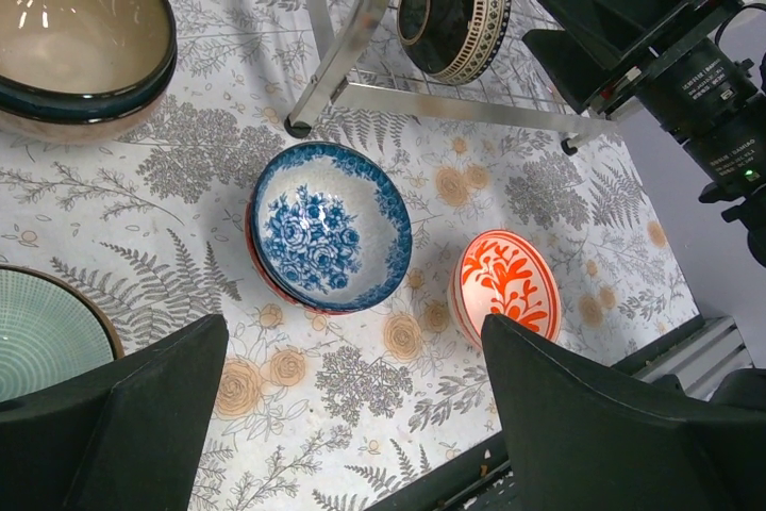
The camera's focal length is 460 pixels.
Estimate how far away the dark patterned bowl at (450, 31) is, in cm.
39.1
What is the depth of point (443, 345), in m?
0.408
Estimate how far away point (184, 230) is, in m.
0.328
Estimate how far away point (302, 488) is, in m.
0.315
